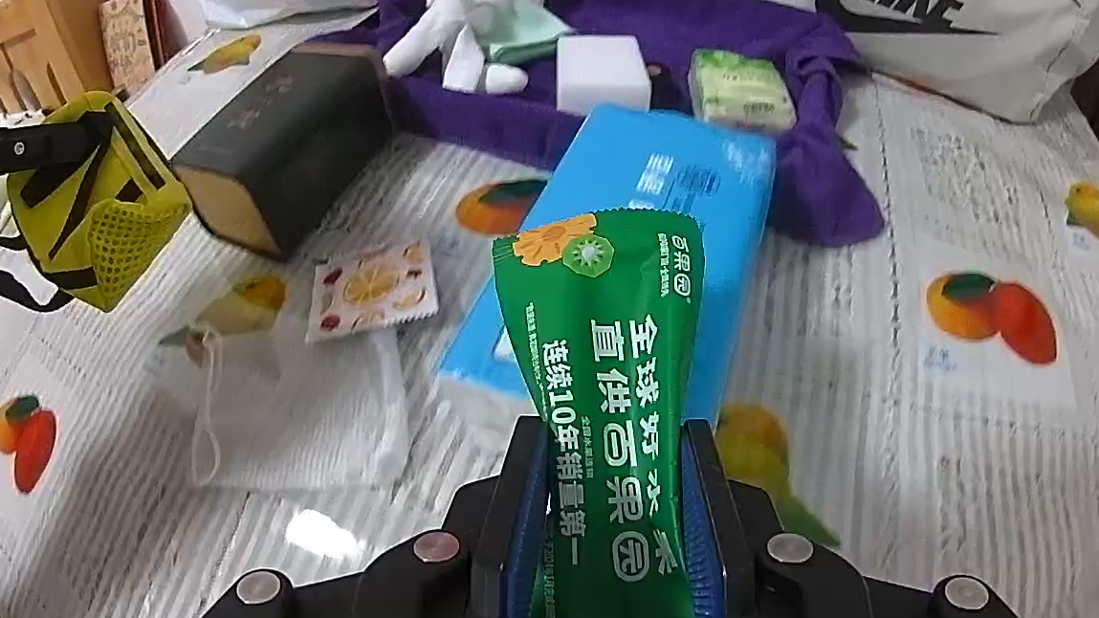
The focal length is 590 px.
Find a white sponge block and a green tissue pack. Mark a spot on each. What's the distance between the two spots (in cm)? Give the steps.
White sponge block: pixel (602, 71), depth: about 31.3 cm
Green tissue pack: pixel (740, 90), depth: about 32.2 cm
Difference in the image plane: about 8.0 cm
Depth difference = 32.2 - 31.3 = 0.9 cm
Straight-line distance = sqrt(difference in the image plane^2 + depth difference^2) = sqrt(8.0^2 + 0.9^2) = 8.1 cm
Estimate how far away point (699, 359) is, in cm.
18.2
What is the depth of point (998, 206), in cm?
31.4
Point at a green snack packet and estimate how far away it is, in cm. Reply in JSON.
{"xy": [611, 458], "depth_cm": 11.6}
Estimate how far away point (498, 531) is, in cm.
8.2
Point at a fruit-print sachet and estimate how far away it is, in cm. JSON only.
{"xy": [372, 291], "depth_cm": 26.0}
